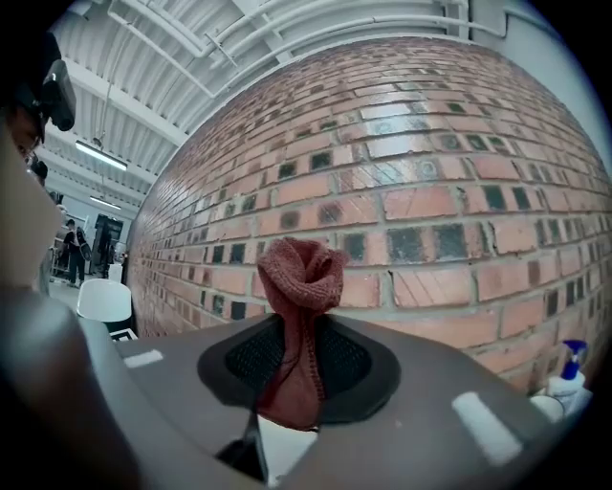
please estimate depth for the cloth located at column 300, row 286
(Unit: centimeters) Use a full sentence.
Relative to the camera, the cloth located at column 300, row 286 sits at a depth of 8.0 cm.
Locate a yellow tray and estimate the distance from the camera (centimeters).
I can't see the yellow tray here.
